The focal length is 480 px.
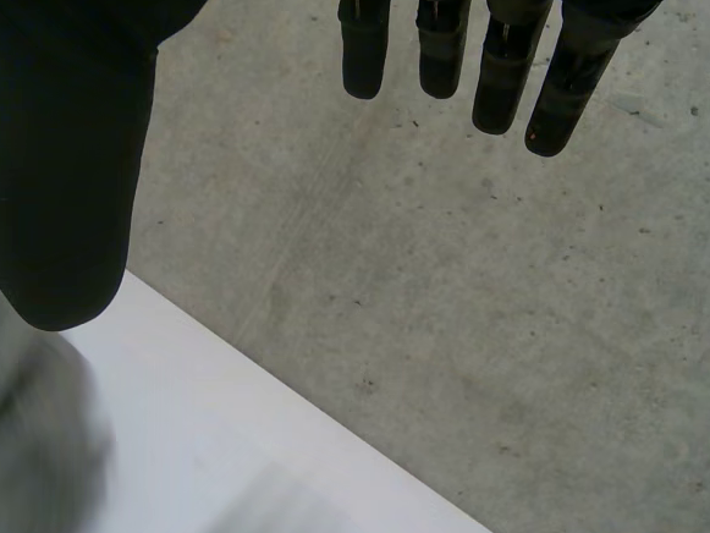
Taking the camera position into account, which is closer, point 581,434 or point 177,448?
point 177,448

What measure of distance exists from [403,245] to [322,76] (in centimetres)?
27.3

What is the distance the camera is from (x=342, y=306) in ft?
2.32

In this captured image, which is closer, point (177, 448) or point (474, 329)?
point (177, 448)

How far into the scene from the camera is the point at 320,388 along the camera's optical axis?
72.2 cm

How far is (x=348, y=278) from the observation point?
703mm

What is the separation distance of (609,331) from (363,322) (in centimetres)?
32.3

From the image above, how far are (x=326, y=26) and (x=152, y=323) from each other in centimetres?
49.6

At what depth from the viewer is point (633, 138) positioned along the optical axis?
23.59 inches

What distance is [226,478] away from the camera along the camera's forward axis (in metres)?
0.48

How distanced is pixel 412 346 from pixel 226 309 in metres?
0.29

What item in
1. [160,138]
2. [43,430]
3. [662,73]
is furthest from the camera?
[160,138]

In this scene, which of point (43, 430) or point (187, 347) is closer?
point (43, 430)

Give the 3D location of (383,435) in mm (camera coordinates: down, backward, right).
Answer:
(246, -702, 41)

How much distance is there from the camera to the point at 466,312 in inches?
26.10

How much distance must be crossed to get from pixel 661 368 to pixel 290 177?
558 mm

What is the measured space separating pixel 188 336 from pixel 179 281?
113 millimetres

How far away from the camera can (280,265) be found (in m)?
0.73

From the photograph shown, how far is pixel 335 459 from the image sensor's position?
0.62 meters

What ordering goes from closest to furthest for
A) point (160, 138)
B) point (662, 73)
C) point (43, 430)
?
point (43, 430) < point (662, 73) < point (160, 138)

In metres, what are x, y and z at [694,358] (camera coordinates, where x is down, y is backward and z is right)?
(0.114, -0.596, 0.418)

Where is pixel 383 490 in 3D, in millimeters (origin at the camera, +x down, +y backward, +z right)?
(287, -617, 36)

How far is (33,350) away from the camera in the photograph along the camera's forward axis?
0.50 m
